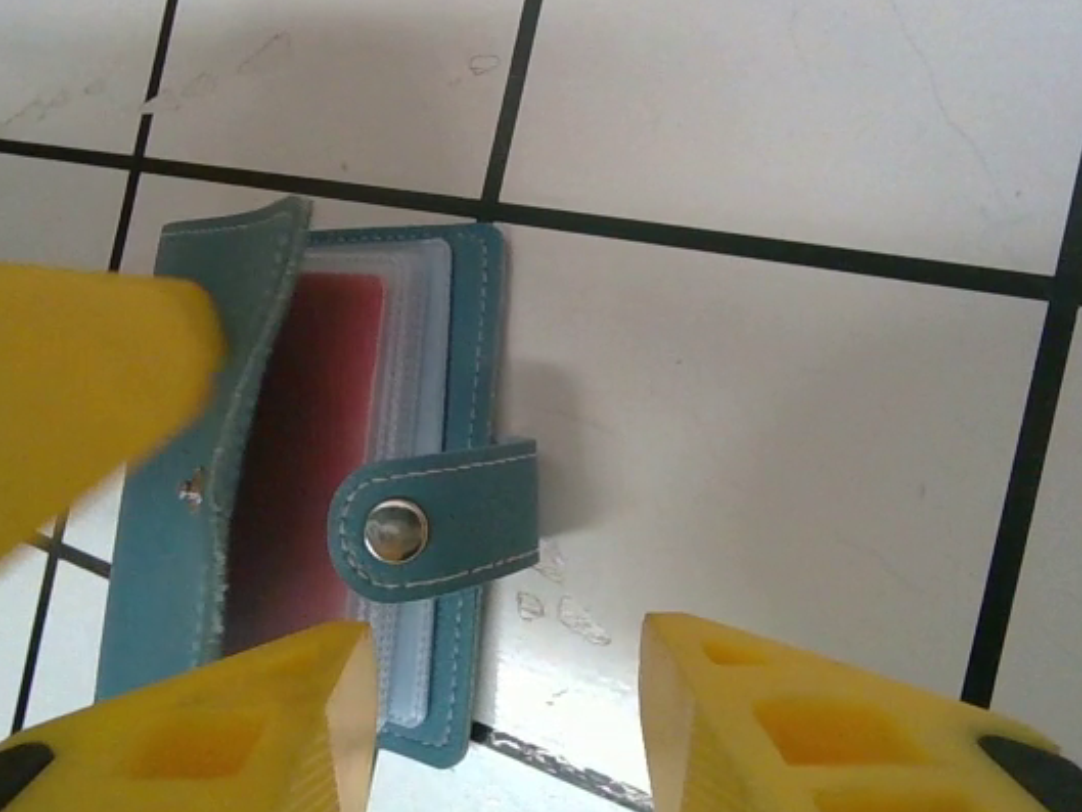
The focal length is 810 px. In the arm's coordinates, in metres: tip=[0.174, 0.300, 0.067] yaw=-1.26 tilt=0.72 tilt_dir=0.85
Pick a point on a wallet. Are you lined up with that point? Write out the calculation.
Wallet: at (344, 483)
Where the gripper would land if it went straight down: (633, 593)
Error right in the picture ≈ -0.032 m
Error up in the picture ≈ 0.021 m
Picture right, in the arm's axes = (cos(yaw), sin(yaw)) = (cos(-1.26), sin(-1.26)) = (0.306, -0.952)
Picture up, in the arm's axes = (-sin(yaw), cos(yaw)) = (0.952, 0.306)
Move = error right · picture right + error up · picture up = -0.032 · (0.306, -0.952) + 0.021 · (0.952, 0.306) = (0.010, 0.037) m
Goal = tip + move = (0.174, 0.300) + (0.010, 0.037) = (0.184, 0.337) m
Length of the move = √(0.010² + 0.037²) = 0.038 m
Lined up (within 0.02 m)? 0.038 ≥ 0.02, so no
